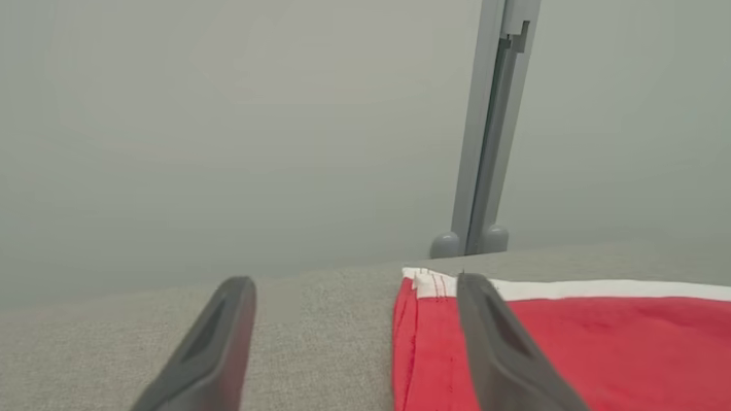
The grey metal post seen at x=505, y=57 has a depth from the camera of 62.4cm.
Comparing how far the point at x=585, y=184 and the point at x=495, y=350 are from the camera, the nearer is the point at x=495, y=350.
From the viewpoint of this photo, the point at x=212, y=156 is 55.5cm away.
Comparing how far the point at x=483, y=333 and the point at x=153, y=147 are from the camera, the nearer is the point at x=483, y=333.
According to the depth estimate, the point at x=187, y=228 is 57.7cm from the camera.
